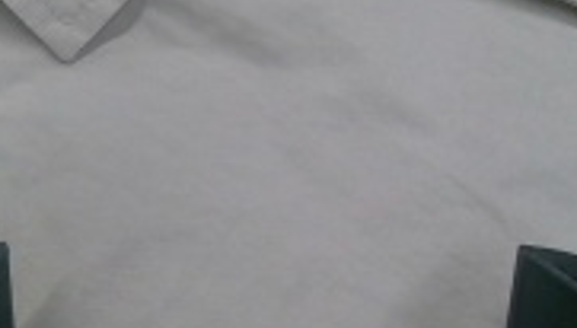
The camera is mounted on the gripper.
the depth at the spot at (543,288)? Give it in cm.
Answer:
8.2 centimetres
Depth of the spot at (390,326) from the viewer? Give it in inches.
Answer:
4.2 inches
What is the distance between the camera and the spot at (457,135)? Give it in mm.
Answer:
127 millimetres
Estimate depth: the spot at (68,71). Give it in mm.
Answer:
130 millimetres
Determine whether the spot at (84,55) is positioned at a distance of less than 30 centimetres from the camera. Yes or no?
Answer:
yes
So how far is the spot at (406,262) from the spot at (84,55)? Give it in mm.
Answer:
71 millimetres
